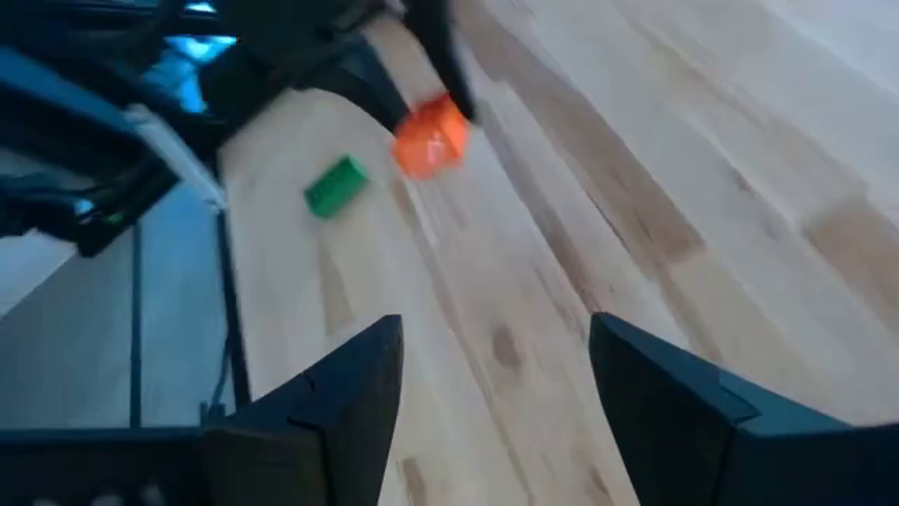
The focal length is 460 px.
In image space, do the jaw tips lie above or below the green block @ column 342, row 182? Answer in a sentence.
The jaw tips appear below the green block @ column 342, row 182 in the image.
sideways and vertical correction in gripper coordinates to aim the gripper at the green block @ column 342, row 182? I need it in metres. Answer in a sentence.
Aligning the claw with the green block @ column 342, row 182 in the gripper frame takes 0.126 m left and 0.035 m down.
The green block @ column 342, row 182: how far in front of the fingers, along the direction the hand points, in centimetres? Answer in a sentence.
Along where the gripper points, the separation between its tips and the green block @ column 342, row 182 is 34.9 cm.
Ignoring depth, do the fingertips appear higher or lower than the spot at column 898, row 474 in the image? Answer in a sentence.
The fingertips are higher in the image.
